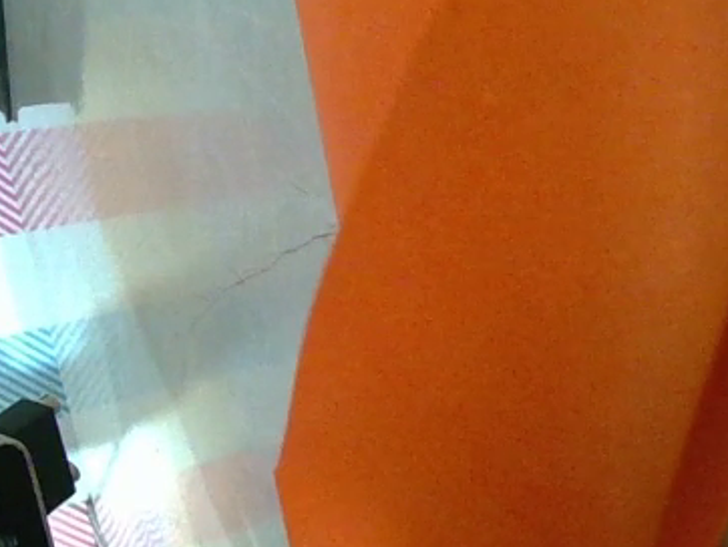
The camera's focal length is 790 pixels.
How much is the distance from the sheet at 614,214 to the spot at pixel 208,240?
Answer: Approximately 13.7 centimeters.
Tell me how far into the scene the spot at pixel 222,95 sits, measured from the camera.
Answer: Approximately 16.2 centimeters.
Which is more close to camera, the sheet at 614,214 or the spot at pixel 254,133?
Answer: The sheet at 614,214.
